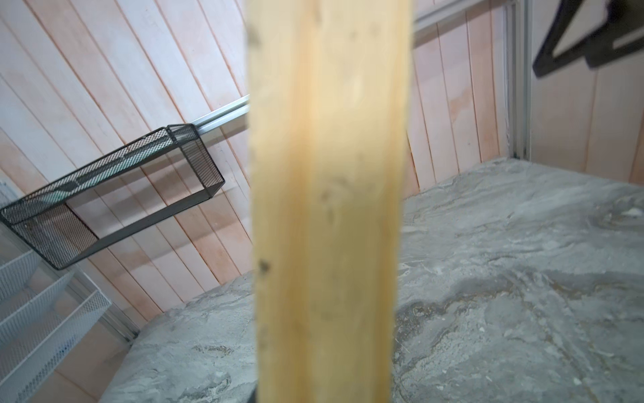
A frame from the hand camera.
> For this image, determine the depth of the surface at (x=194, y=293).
0.655 metres.
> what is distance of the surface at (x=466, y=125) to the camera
0.602 metres.
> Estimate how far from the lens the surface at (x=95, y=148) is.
0.503 metres.
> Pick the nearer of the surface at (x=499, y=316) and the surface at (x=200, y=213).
The surface at (x=499, y=316).
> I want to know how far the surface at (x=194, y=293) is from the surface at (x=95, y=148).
0.411 metres.
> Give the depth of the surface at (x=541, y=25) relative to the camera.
0.486 metres.
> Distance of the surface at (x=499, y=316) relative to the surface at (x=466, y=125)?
0.476 metres.
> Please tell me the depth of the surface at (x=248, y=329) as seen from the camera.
0.471 metres.
